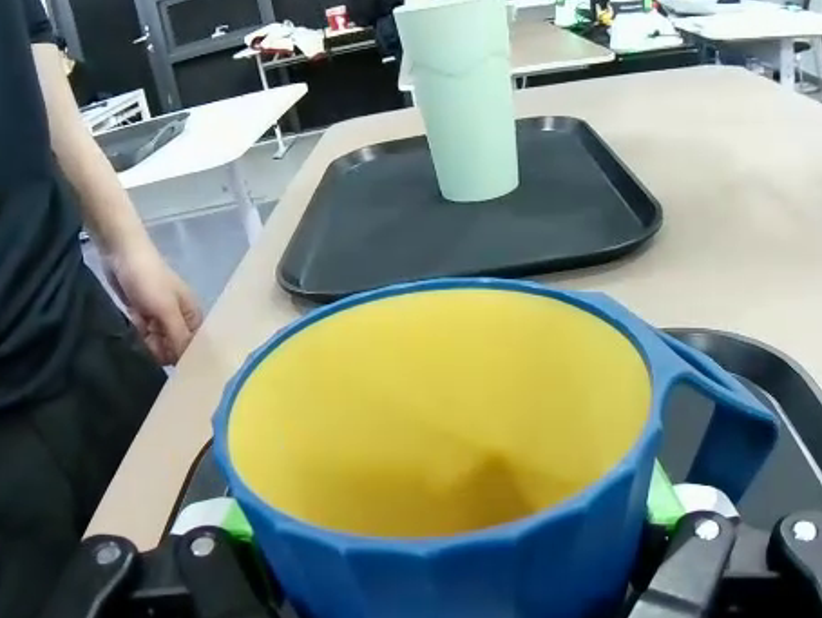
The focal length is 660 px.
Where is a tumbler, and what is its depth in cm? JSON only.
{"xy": [460, 95], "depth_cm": 47.8}
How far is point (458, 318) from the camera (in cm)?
13.1
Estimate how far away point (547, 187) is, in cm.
51.6
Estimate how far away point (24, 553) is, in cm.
26.0
